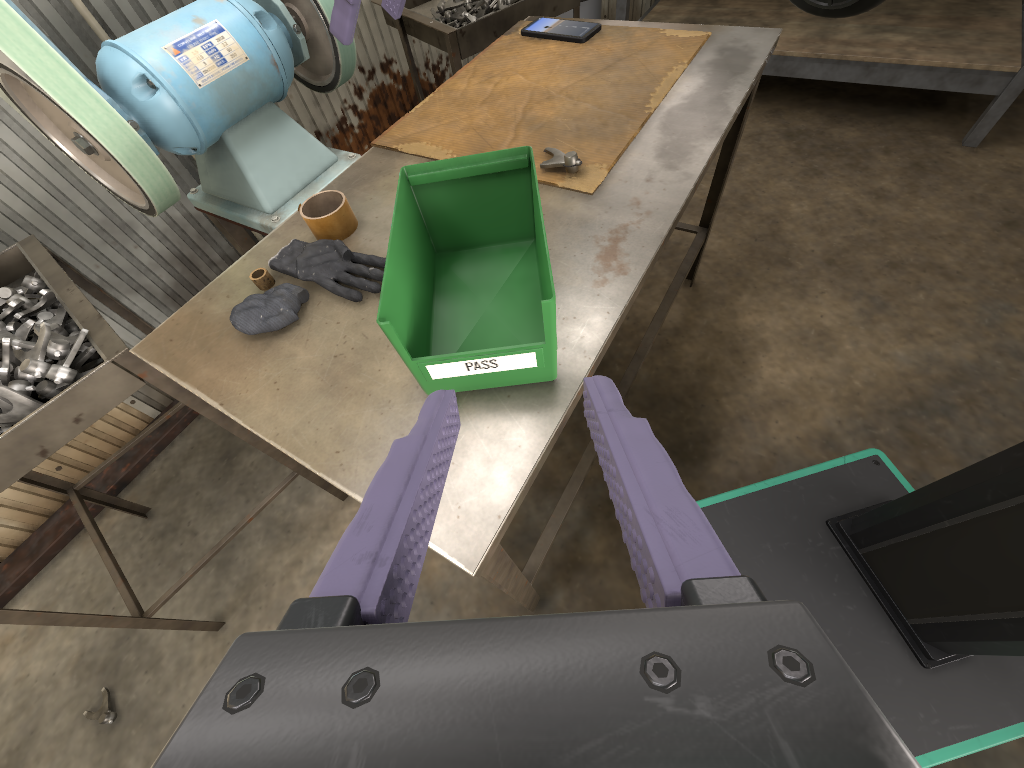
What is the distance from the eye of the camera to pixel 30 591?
1.071 m

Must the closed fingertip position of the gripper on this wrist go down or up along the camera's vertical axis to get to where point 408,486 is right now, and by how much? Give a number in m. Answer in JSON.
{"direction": "down", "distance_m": 0.020}

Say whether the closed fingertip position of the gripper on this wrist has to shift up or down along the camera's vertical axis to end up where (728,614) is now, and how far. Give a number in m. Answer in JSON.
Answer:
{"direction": "down", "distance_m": 0.024}

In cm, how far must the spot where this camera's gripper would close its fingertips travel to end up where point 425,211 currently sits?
42.4

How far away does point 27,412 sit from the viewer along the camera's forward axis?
52.6 centimetres

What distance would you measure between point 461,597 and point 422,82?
188.9cm

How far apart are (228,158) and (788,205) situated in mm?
1679

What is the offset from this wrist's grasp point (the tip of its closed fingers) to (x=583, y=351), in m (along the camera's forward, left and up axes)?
(0.284, -0.075, 0.043)

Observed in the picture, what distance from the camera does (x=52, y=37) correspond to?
0.852 metres

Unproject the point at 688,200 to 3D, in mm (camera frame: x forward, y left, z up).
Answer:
(589, -252, 262)

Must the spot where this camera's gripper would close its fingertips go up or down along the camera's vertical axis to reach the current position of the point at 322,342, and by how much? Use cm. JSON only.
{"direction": "up", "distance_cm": 5.8}

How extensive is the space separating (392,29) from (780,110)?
1.614 metres

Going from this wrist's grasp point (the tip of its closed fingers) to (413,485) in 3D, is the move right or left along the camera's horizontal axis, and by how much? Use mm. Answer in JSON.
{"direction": "left", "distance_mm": 29}

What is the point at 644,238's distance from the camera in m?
0.533

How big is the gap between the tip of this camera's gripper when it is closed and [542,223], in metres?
0.265

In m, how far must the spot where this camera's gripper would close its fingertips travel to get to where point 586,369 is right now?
0.282

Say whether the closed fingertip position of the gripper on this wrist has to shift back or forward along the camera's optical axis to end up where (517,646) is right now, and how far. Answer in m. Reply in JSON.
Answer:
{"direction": "back", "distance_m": 0.114}

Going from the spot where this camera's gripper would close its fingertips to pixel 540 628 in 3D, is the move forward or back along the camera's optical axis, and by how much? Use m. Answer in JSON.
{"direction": "back", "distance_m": 0.112}

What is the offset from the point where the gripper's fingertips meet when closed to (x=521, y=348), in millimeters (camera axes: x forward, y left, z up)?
(213, -5, 40)

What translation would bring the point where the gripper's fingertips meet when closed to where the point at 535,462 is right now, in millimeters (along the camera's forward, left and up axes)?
(223, -19, -67)
